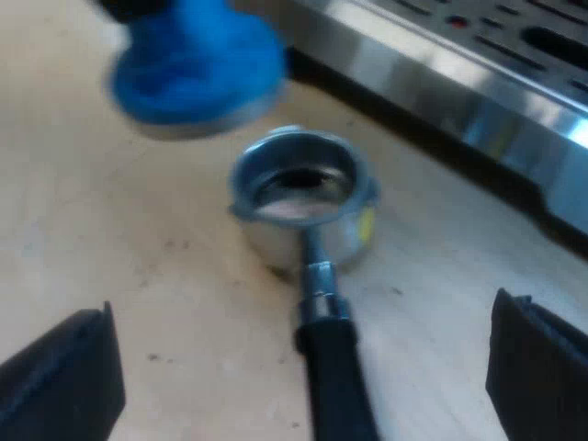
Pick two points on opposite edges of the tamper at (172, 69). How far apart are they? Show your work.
Actual size ≈ 4.8 cm
Edges: (112, 69), (285, 69)
Apparent size = 285 − 112 = 173 px
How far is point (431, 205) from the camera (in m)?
0.274
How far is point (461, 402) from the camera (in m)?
0.213
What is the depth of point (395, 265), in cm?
25.2
